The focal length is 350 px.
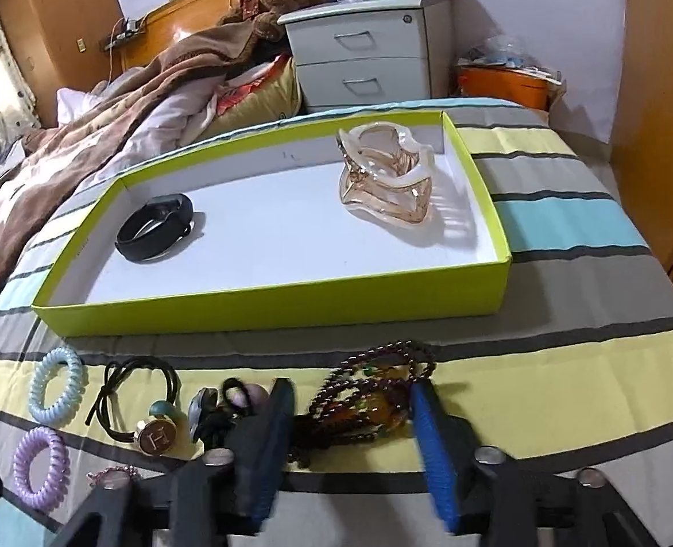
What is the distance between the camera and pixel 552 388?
0.112m

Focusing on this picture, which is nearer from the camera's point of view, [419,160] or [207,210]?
[419,160]

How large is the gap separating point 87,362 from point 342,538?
173mm

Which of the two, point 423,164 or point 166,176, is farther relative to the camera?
point 166,176

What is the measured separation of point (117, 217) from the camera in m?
0.260

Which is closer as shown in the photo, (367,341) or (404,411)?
(404,411)

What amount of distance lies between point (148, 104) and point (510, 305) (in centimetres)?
85.6

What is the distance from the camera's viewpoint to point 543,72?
884mm

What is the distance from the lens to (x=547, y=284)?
14.5cm

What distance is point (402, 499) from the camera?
0.328 feet

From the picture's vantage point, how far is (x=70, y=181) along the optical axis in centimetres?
58.4

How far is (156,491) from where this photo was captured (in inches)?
2.40

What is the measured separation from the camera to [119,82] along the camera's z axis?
135.5 centimetres

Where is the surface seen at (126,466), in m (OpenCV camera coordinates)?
(-0.097, 0.085, 0.122)

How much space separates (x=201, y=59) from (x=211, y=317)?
0.984 m

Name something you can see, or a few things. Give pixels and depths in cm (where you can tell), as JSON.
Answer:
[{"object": "dark bead bracelet", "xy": [369, 385]}, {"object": "green tray", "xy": [267, 309], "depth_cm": 14.4}, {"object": "black cord", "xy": [140, 392]}, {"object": "black band", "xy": [155, 228]}]

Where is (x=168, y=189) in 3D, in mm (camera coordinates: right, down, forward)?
(-142, -73, 271)
